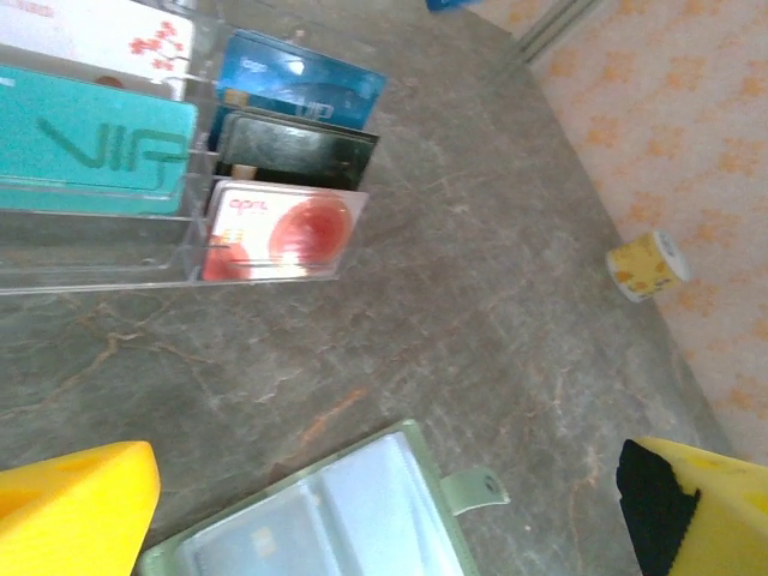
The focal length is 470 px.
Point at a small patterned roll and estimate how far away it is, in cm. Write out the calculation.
Pixel: (646, 264)
Edges: (614, 283), (679, 250)
Span in pixels = sqrt((679 - 614)**2 + (283 - 250)**2) = 73 px
Physical span ~ 8.7 cm
Distance from the camera = focal length * physical span / span in pixels = 470 * 8.7 / 73 = 56.0 cm
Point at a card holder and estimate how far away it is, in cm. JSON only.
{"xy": [324, 516], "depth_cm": 22.9}
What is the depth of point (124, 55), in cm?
18.7
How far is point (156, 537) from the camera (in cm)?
18.9
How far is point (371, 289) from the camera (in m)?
0.323
